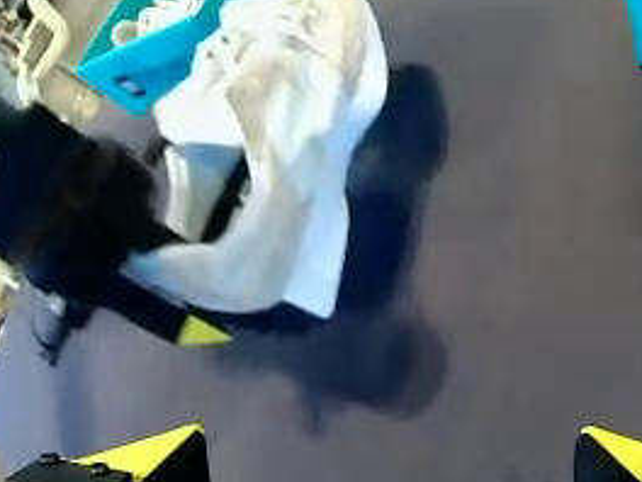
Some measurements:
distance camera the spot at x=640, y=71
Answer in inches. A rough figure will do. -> 13
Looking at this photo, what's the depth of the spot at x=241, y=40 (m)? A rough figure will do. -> 0.32
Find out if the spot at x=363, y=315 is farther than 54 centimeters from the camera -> nope
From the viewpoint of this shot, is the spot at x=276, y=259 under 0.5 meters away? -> yep
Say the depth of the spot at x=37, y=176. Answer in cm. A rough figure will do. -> 20
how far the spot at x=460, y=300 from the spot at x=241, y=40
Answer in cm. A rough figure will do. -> 23
